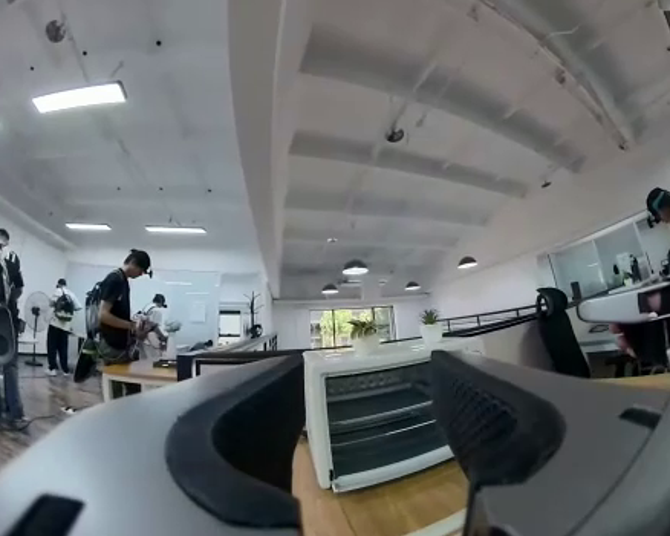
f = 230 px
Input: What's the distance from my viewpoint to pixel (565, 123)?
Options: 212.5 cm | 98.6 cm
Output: 212.5 cm
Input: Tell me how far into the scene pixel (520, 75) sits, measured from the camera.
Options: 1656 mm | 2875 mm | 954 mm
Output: 1656 mm
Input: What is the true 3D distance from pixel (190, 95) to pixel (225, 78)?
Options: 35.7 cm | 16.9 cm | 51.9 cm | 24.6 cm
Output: 51.9 cm
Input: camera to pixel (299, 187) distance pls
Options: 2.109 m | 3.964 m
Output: 3.964 m
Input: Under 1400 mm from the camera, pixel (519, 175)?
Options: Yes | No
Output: No
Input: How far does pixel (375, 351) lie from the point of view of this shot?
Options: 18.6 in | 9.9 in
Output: 18.6 in
